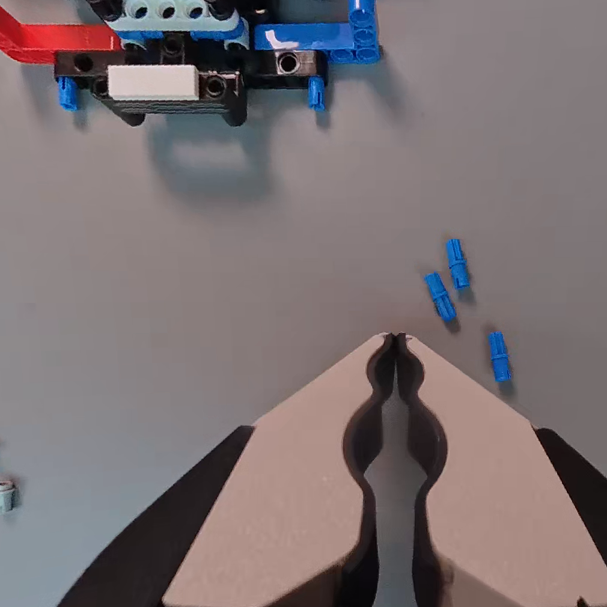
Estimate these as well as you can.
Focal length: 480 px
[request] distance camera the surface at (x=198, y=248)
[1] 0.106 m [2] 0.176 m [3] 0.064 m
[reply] 2
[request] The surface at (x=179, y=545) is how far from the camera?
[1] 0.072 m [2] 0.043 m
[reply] 1
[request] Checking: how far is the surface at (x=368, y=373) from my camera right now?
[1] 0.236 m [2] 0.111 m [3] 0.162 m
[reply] 2
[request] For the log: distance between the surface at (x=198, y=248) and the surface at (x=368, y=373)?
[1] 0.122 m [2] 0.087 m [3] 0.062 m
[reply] 2
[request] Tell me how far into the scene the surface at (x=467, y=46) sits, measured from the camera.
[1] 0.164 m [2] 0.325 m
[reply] 1
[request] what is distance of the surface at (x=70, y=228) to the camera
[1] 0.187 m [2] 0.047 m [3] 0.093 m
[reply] 1
